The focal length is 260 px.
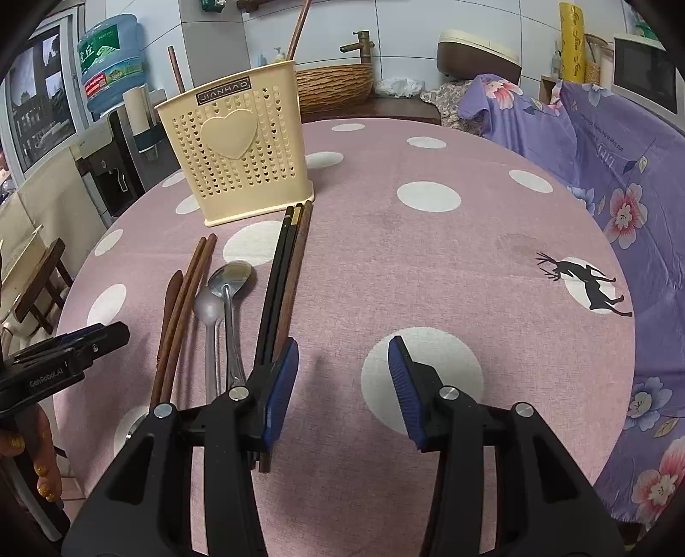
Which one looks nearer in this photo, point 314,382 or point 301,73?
point 314,382

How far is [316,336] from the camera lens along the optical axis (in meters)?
0.163

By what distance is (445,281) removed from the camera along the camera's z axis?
0.599ft

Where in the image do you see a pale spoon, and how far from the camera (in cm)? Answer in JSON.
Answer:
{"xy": [209, 313], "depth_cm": 18.0}

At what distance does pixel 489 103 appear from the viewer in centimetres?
45.7

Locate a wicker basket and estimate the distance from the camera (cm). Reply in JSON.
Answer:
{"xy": [334, 86], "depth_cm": 60.1}

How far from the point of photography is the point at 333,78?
579mm

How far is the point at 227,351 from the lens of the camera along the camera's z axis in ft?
0.513

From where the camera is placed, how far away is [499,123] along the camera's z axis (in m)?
0.466

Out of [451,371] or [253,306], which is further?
[253,306]

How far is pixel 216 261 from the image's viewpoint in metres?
0.227

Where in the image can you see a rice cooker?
(478, 54)

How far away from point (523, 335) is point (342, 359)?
0.121 metres

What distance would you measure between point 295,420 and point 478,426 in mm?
99

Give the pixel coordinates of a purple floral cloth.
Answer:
[608, 180]

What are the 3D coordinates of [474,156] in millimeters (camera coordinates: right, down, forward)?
(206, -189, 347)

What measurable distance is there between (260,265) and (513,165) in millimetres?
392

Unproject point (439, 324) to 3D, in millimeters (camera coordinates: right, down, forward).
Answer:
(61, 31, 158)

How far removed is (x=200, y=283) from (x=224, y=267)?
0.027 meters

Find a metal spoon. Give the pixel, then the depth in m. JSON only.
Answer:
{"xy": [229, 283], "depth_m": 0.188}

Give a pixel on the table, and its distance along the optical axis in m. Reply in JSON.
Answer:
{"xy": [428, 266], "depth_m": 0.195}

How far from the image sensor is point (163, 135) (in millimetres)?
635

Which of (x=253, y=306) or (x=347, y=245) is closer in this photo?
(x=253, y=306)
